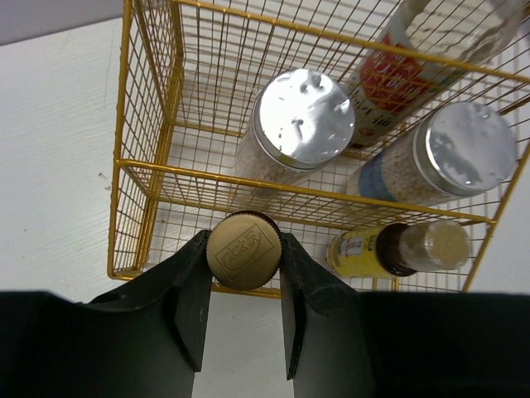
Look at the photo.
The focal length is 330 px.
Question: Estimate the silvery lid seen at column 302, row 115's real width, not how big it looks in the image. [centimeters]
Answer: 5.6 cm

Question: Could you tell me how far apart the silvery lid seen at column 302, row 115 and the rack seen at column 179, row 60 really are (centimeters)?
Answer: 20.0 cm

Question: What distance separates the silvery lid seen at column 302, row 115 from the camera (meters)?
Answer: 0.182 m

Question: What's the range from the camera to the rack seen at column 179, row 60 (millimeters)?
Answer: 324 mm

